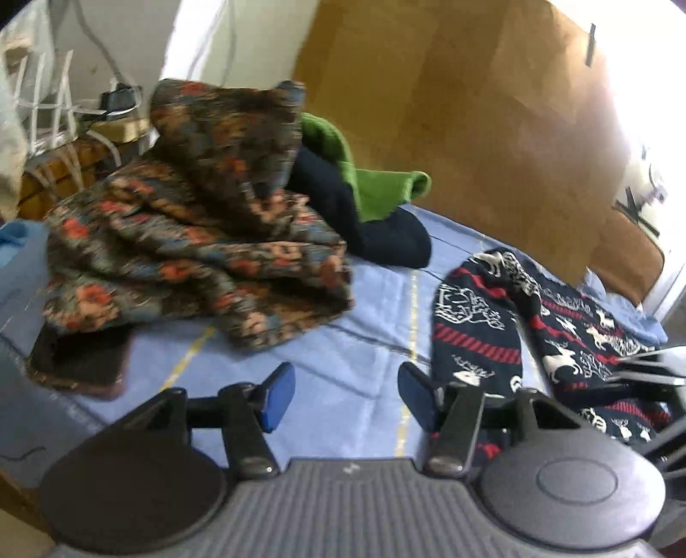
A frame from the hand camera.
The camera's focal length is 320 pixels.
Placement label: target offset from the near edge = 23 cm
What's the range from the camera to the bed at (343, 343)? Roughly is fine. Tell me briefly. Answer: 25 cm from the camera.
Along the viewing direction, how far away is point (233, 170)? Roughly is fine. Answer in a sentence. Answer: Its depth is about 21 cm.
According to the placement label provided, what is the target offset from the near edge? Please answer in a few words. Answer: 23 cm
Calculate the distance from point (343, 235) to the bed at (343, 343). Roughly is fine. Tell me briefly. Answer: Looks like 13 cm.
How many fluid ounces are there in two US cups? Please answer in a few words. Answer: 16 fluid ounces
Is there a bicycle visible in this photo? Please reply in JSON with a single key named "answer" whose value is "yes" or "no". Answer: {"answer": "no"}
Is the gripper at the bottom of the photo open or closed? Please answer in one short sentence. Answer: The gripper is open.
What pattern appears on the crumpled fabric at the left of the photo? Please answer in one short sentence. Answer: The crumpled fabric has a floral pattern.
